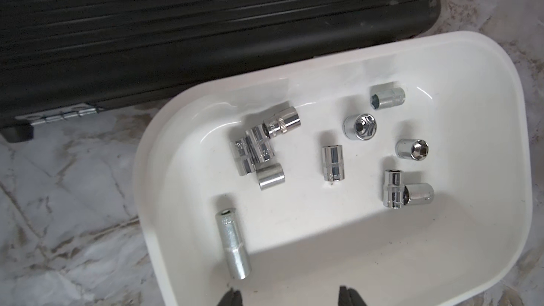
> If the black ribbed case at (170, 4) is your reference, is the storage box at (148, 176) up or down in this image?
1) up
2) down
2) down
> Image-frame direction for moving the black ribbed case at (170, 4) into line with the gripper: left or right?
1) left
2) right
2) right
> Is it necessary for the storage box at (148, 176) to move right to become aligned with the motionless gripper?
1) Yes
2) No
1) Yes
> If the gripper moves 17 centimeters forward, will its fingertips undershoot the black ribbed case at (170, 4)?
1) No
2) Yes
1) No
